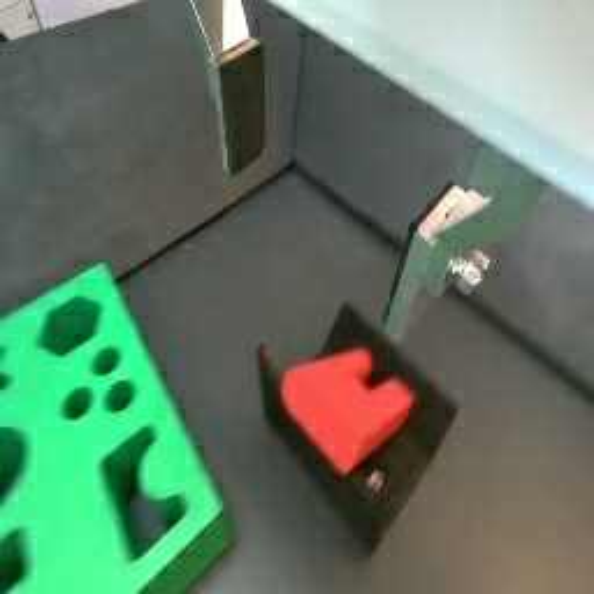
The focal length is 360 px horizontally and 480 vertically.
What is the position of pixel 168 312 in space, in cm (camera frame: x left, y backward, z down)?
(13.1, -38.8, 1.0)

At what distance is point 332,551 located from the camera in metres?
0.264

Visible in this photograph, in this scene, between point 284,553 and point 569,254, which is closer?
point 284,553

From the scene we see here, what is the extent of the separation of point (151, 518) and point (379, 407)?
184mm

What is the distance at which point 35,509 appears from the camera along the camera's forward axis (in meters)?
0.234

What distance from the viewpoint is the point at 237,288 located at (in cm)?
40.5

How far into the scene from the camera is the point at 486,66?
0.062 m

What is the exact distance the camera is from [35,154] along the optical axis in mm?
369

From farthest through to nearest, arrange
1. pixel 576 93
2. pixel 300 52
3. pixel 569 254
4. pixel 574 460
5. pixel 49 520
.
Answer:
pixel 300 52
pixel 569 254
pixel 574 460
pixel 49 520
pixel 576 93

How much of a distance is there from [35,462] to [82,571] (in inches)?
2.89

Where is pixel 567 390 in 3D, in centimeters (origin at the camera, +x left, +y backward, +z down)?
(-25.5, -33.0, 6.3)

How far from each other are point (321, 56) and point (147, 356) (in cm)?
39.7

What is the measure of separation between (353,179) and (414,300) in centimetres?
36.8

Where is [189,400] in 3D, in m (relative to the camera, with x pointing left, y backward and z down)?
(0.092, -0.332, 0.069)

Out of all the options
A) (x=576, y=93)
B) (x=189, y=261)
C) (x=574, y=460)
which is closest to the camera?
(x=576, y=93)

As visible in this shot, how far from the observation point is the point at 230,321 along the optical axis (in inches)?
14.95

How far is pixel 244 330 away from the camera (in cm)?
37.3

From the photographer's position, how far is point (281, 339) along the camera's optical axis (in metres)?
0.367

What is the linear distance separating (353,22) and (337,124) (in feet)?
1.423

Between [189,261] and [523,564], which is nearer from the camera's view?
[523,564]

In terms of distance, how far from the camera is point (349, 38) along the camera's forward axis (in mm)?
78

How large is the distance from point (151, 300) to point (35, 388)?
0.136 m

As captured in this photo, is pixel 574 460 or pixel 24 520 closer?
pixel 24 520
